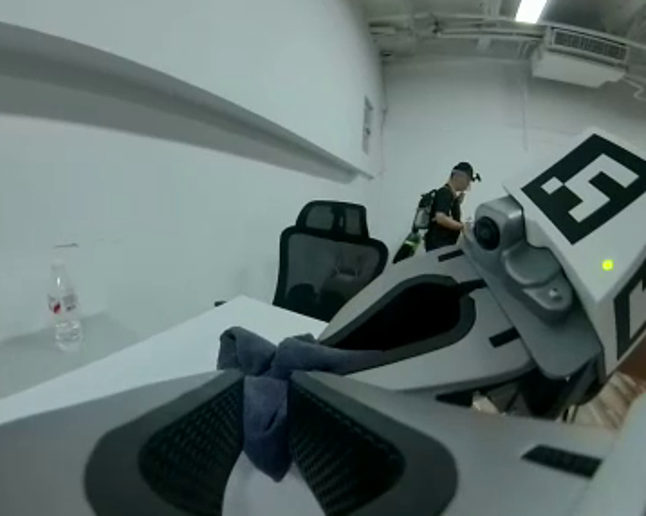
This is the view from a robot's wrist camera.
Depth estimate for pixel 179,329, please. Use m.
around 0.265 meters
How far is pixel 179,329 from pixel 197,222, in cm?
around 84.0 centimeters
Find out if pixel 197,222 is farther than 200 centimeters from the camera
nope
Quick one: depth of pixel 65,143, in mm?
around 477 millimeters
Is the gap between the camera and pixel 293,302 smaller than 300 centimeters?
yep
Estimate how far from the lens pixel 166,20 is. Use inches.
around 20.5 inches
